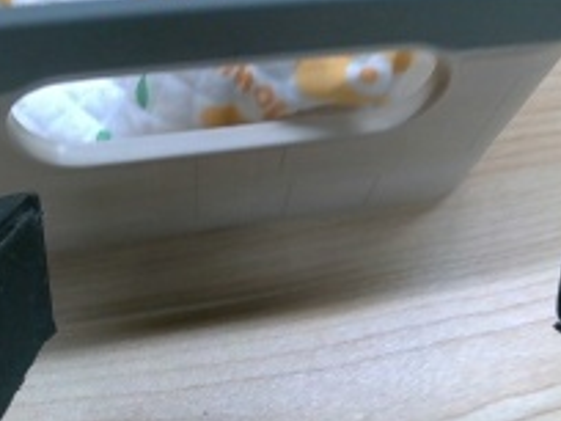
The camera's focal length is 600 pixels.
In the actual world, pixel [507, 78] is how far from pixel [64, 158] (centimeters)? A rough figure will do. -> 10cm
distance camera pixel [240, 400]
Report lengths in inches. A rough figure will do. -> 6in
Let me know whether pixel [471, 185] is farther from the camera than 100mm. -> Yes
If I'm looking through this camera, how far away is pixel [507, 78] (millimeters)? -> 132mm
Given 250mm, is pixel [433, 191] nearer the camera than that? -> Yes
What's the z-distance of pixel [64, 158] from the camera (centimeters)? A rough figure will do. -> 12cm
